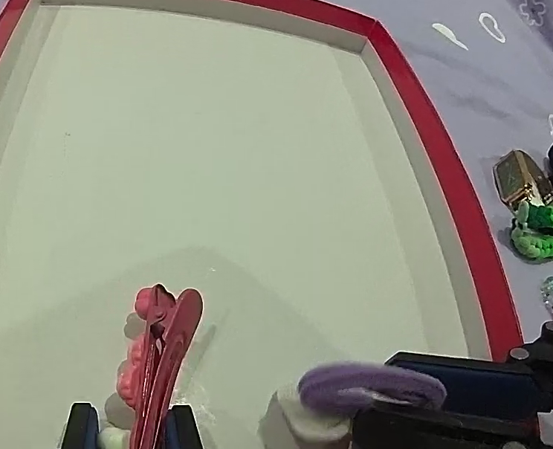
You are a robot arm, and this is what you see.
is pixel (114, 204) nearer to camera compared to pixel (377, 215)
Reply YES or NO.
YES
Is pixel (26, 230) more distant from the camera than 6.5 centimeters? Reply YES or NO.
YES
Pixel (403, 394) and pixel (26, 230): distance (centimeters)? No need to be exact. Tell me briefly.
Approximately 13 centimeters.
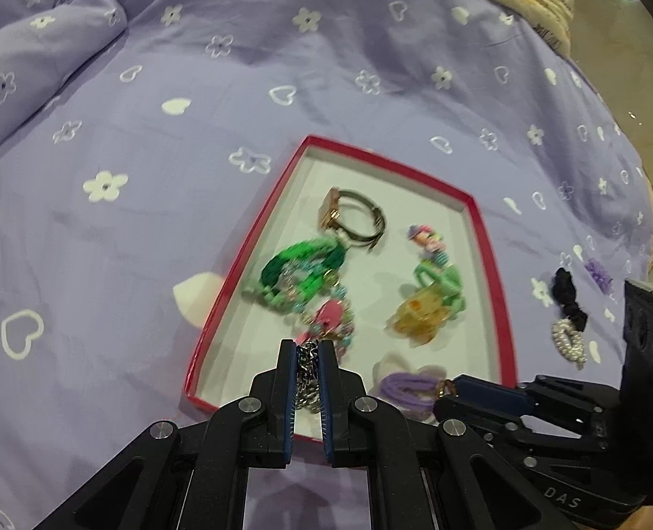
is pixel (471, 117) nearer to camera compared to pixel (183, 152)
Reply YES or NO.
NO
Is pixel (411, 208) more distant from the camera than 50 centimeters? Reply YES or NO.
NO
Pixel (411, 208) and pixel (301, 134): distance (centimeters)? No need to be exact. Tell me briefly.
Approximately 15 centimeters.
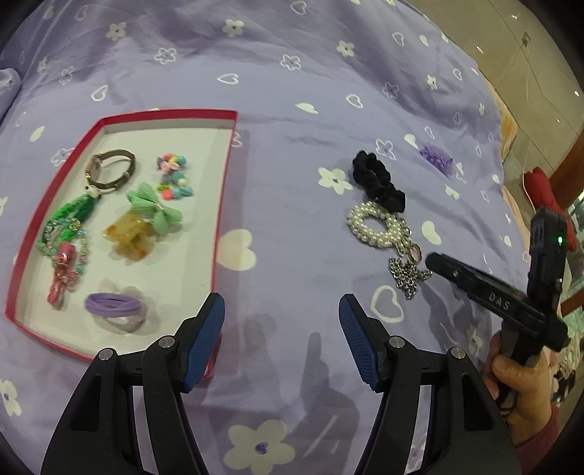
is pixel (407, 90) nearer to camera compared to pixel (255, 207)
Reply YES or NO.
NO
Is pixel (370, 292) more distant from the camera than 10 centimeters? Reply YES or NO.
YES
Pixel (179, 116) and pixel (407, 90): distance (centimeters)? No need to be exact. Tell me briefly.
Approximately 51 centimeters.
